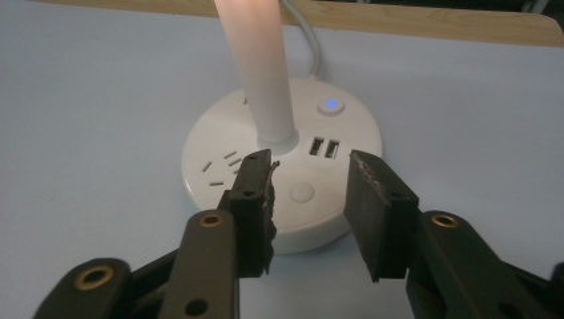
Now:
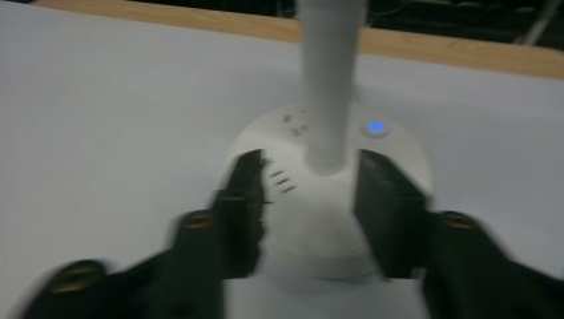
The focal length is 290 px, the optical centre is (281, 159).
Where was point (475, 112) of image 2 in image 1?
[446, 84]
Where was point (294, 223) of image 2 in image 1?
hidden
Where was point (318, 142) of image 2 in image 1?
[262, 122]
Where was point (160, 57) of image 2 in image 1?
[137, 46]
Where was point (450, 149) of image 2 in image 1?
[415, 123]
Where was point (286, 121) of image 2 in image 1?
[245, 103]
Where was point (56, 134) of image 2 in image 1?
[36, 127]
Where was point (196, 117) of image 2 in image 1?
[168, 103]
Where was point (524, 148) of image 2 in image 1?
[492, 118]
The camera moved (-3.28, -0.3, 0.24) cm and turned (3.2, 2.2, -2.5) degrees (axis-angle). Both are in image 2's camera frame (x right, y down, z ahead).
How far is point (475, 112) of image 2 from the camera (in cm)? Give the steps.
Match in image 1: (446, 84)
Lens distortion: small
Corrected for the turn = (446, 84) rotated by (-3.2, -2.2, 2.5) degrees = (432, 109)
Shift in x = 432 - 475 = -43 px
Pixels from centre = 432 - 281 = 151 px
Depth = (focal length · move right - pixels from centre · move ahead) / shift = (290 · (-3.28) - 151 · 0.24) / (-43) = (-951.2 - 36.24) / (-43) = -987.44 / (-43) = 23.0 cm
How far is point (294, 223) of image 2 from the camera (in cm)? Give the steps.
Match in image 1: hidden, so can't triangulate
Depth by eye ≈ 14.1 cm
